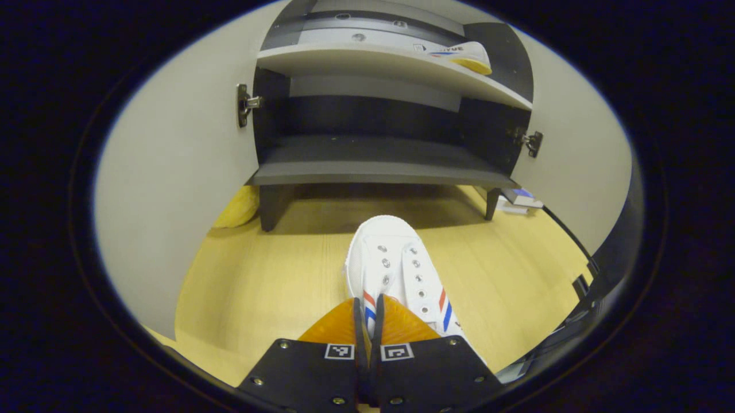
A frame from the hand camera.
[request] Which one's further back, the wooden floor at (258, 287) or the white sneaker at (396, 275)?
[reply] wooden floor
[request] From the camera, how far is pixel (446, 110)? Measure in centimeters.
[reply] 42.7
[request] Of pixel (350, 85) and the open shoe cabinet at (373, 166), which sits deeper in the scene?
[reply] pixel (350, 85)
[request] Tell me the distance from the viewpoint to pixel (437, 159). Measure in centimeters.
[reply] 30.0
